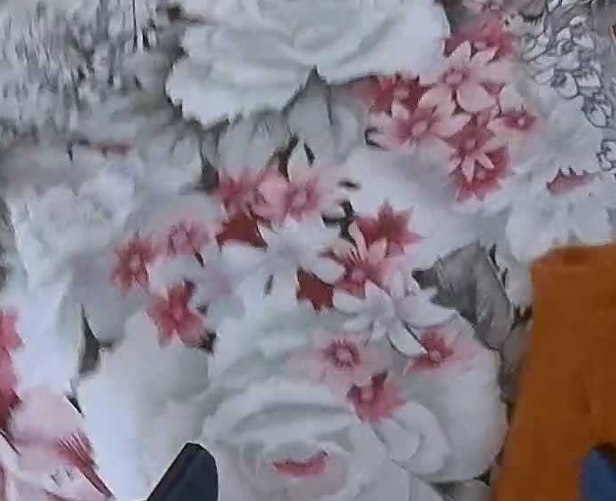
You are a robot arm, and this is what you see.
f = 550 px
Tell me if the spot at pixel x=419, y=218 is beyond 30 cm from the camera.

nope

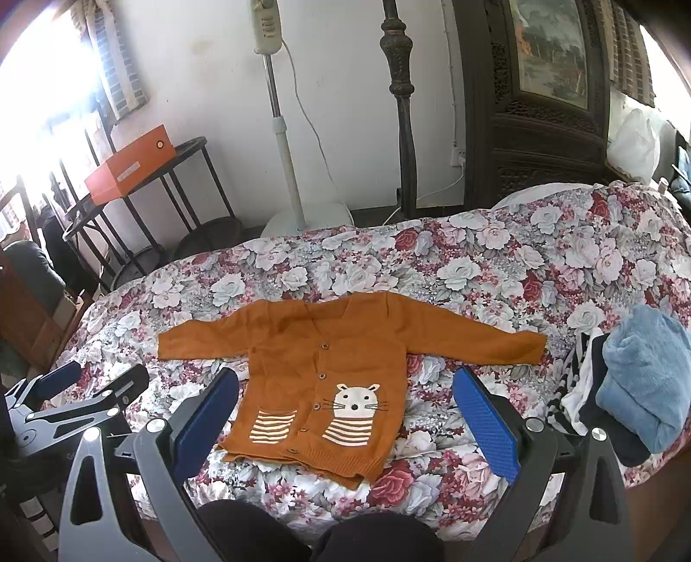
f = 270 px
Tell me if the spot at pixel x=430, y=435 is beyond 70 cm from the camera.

nope

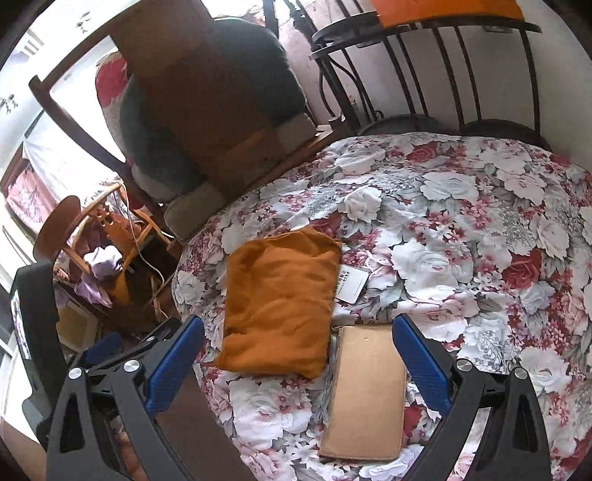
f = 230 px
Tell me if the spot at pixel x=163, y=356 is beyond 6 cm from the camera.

yep

